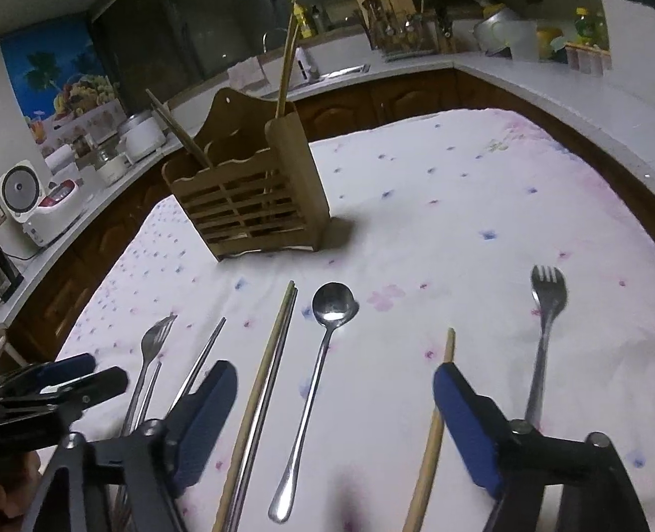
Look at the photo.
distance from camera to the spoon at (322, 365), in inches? about 8.4 inches
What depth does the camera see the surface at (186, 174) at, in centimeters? about 32.2 centimeters
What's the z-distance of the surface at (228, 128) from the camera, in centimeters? about 31.2 centimeters
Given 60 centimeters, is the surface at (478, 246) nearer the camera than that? yep
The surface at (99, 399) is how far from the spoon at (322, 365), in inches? about 6.2 inches
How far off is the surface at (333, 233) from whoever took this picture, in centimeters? about 33.3 centimeters
